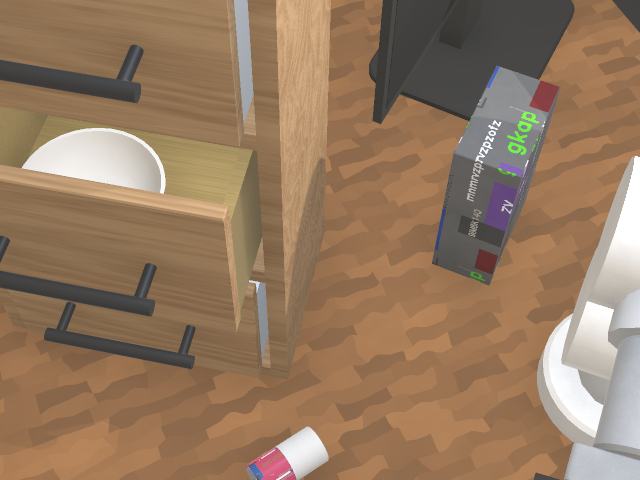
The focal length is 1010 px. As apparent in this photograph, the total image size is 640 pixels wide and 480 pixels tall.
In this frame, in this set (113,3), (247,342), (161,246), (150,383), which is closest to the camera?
(113,3)

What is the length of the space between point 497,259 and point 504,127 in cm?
13.7

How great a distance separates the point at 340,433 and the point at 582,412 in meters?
0.203

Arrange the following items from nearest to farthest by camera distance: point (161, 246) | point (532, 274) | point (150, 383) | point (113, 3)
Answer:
point (113, 3)
point (161, 246)
point (150, 383)
point (532, 274)

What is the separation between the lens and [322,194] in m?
0.899

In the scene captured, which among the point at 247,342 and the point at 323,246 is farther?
the point at 323,246

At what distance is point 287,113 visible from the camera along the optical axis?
62.2cm

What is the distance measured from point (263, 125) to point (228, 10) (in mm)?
101

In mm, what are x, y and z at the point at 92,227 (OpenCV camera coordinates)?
(-143, -8, 638)

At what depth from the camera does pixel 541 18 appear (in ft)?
3.695

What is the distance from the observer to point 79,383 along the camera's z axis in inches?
34.85

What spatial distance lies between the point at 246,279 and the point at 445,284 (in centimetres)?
27.6

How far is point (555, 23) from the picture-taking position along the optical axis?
3.682 ft

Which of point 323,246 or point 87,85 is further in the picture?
point 323,246

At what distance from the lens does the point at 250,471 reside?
0.814m

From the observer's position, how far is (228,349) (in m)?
0.838

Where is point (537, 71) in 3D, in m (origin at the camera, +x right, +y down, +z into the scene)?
(0.233, -0.180, 1.082)

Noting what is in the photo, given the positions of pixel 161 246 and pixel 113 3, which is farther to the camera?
pixel 161 246

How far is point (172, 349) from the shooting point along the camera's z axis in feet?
2.822

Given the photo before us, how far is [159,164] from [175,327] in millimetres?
144

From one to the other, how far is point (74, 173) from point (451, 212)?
0.321 meters

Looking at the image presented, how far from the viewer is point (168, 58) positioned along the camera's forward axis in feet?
1.819

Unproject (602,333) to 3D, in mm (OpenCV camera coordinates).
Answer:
(210, 70, 752)
